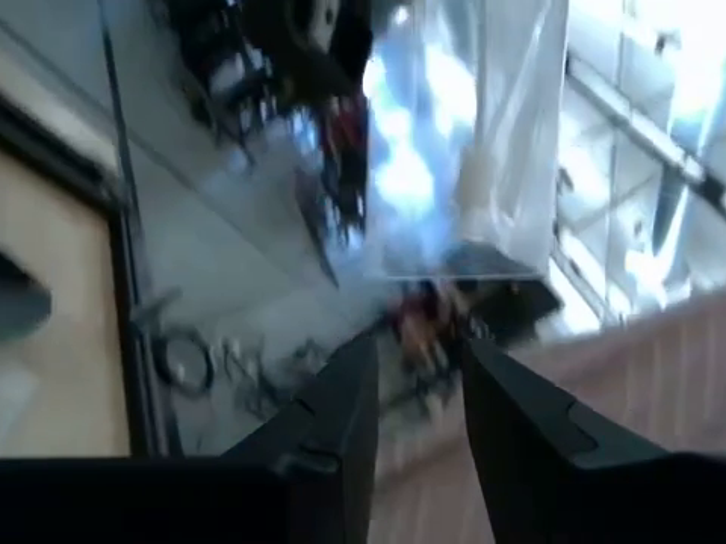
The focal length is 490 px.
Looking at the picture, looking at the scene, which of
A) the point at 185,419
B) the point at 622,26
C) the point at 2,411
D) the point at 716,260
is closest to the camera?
the point at 2,411

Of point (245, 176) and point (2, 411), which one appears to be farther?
point (245, 176)

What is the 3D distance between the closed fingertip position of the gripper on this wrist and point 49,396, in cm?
39.8

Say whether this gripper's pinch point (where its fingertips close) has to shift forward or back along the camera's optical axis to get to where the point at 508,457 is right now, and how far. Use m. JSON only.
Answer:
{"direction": "back", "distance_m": 0.034}

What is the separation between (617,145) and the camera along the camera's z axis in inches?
142.23

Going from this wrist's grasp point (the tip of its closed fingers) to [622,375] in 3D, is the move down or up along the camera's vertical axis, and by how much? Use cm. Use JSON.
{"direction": "down", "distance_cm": 17.0}

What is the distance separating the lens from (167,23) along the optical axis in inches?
160.11

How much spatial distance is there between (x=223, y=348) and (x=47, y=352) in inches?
74.86

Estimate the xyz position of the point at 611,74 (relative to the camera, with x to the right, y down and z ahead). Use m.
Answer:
(1.731, -1.372, 3.388)

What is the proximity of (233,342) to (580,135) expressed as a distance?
302.8 centimetres

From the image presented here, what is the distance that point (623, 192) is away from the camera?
12.254ft

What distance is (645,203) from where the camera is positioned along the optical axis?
3723mm

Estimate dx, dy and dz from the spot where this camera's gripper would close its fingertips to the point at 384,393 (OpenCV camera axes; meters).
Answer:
(0.123, 0.730, 2.910)

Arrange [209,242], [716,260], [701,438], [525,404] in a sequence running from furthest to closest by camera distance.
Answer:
[716,260]
[209,242]
[701,438]
[525,404]

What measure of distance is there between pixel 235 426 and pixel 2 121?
1705 mm

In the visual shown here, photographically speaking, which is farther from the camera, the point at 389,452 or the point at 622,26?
the point at 622,26

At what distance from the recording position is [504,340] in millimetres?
2559

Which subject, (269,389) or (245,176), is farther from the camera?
(245,176)

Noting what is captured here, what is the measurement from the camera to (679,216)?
11.543ft

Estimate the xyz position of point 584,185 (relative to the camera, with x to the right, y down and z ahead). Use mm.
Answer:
(1783, -698, 3932)

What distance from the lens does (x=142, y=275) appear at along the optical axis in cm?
58.1

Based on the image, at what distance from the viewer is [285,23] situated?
0.579ft

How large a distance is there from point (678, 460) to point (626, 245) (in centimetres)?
453.7

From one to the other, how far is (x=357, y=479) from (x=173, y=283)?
226.8 cm

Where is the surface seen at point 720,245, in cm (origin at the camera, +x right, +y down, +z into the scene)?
(257.3, -18.9, 348.3)

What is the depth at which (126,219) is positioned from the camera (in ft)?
2.008

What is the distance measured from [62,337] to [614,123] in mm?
3766
